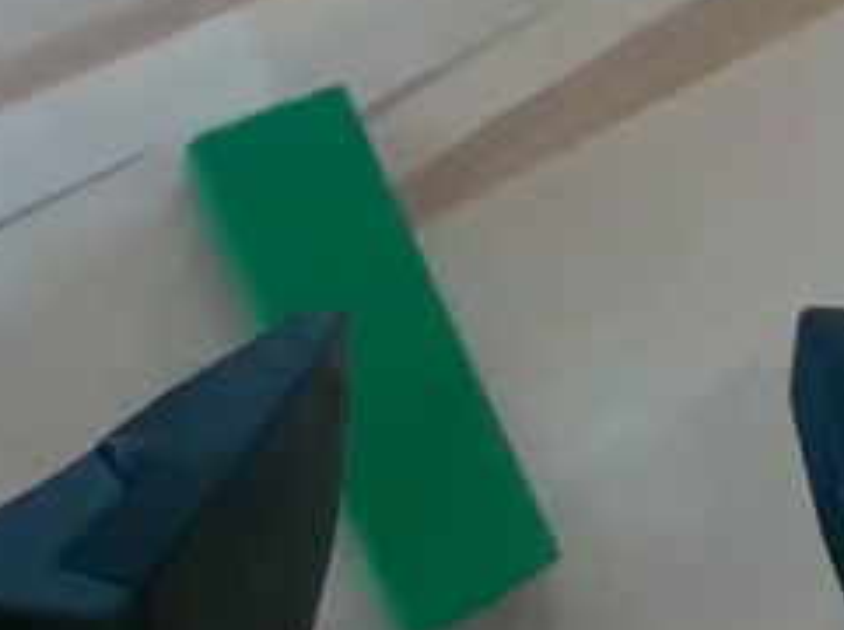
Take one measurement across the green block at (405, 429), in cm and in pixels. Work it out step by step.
True span ≈ 7.4 cm
Endpoints: (259, 113), (485, 602)
Span in the image = √((485 - 259)² + (602 - 113)²) = 539 px
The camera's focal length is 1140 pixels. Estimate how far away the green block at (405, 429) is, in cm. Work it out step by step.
Depth = focal length × true span / span in the image = 1140 × 7.4 / 539 = 15.7 cm
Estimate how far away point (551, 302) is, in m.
0.18
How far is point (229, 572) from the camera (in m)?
0.07
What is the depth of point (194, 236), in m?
0.17
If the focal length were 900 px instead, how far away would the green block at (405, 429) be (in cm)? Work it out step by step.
Depth = focal length × true span / span in the image = 900 × 7.4 / 539 = 12.4 cm
